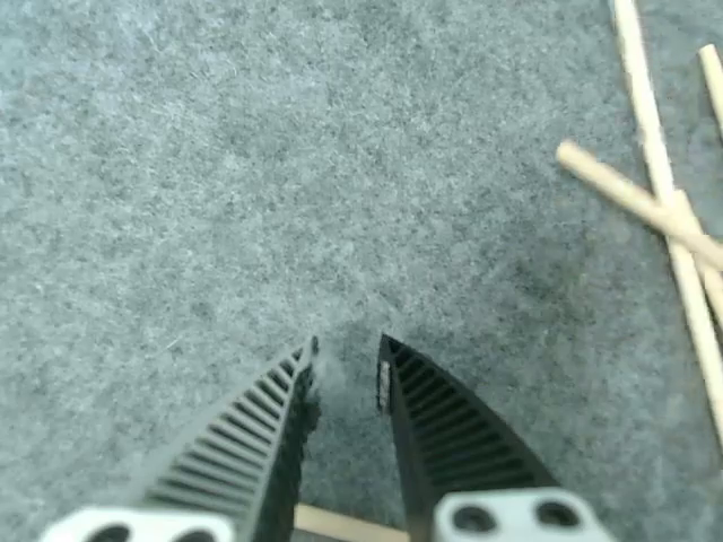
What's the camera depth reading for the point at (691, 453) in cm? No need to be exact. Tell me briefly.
Looks like 15 cm.
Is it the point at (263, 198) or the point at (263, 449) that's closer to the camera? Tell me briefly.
Closer: the point at (263, 449)
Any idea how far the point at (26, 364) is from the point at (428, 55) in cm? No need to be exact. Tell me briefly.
It's about 14 cm.
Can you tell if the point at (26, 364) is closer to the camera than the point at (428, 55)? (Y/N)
Y
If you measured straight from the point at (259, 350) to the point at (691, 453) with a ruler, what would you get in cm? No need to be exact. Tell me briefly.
About 13 cm, straight-line.
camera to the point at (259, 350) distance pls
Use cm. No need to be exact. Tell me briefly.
14 cm from the camera.
